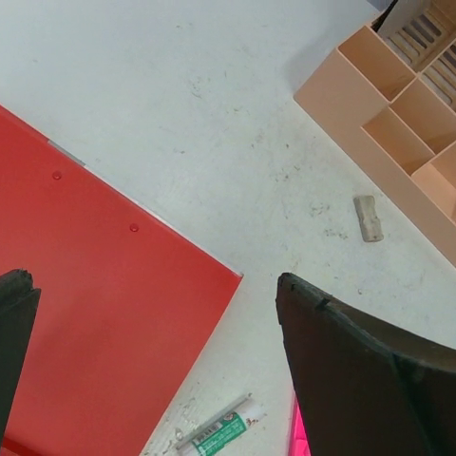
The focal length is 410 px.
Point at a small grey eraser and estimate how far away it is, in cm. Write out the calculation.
Pixel: (364, 201)
Endpoints: (363, 196), (374, 241)
Apparent size = √((374 − 363)² + (241 − 196)²) = 46 px
True size ≈ 5.5 cm
Distance from the camera = focal length × true size / apparent size = 410 × 5.5 / 46 = 49.0 cm
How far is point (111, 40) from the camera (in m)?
0.472
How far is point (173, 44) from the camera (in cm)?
49.1
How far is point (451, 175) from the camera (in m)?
0.485
